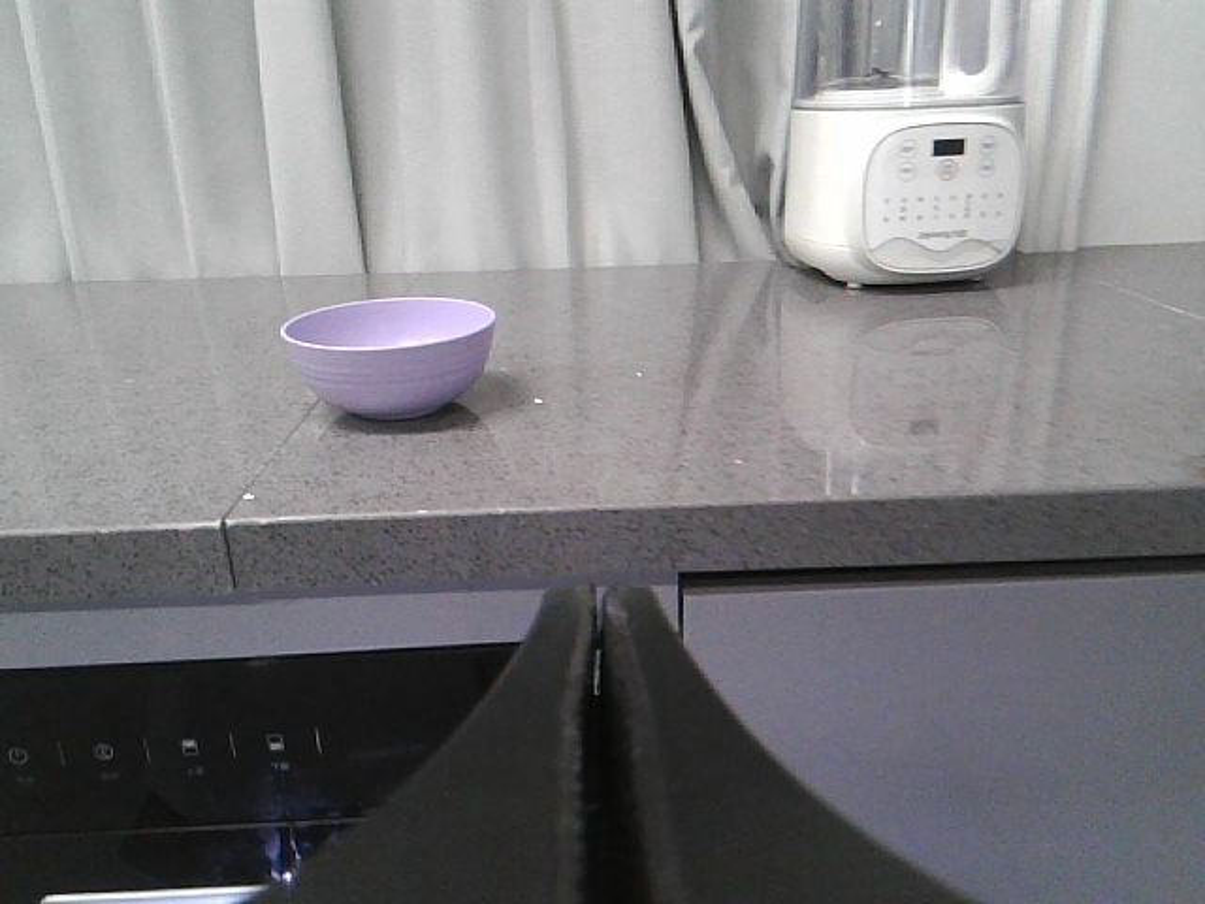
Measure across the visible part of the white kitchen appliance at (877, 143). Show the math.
Physical size ≈ 21.1 cm
Opposite edges: (789, 143), (1021, 143)
Apparent size = 1021 - 789 = 232 px
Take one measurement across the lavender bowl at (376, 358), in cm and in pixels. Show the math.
Physical size ≈ 11.6 cm
Opposite edges: (292, 358), (486, 358)
Apparent size = 486 - 292 = 194 px
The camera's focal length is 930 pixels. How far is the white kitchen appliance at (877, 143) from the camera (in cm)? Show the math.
Distance from the camera = focal length * physical size / apparent size = 930 * 21.1 / 232 = 84.6 cm
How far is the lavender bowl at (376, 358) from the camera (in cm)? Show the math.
Distance from the camera = focal length * physical size / apparent size = 930 * 11.6 / 194 = 55.6 cm
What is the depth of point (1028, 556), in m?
0.490
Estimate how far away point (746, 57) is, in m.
1.029
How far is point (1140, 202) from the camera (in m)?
1.071
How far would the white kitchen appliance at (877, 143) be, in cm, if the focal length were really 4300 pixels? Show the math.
Distance from the camera = focal length * physical size / apparent size = 4300 * 21.1 / 232 = 391.1 cm
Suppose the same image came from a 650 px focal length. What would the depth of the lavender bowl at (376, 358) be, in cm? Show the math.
Distance from the camera = focal length * physical size / apparent size = 650 * 11.6 / 194 = 38.9 cm
